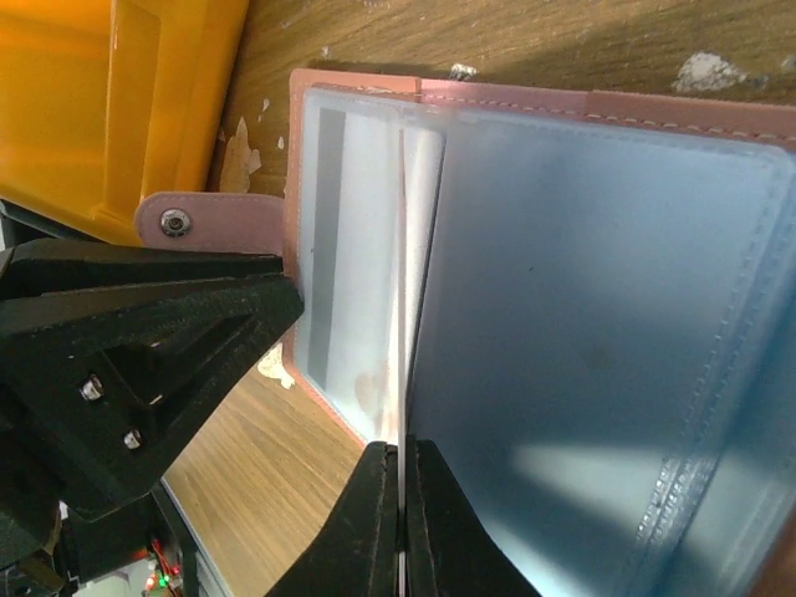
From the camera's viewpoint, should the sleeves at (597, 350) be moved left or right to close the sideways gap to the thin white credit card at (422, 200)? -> Left.
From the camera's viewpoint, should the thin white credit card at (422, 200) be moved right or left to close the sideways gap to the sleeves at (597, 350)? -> Right.
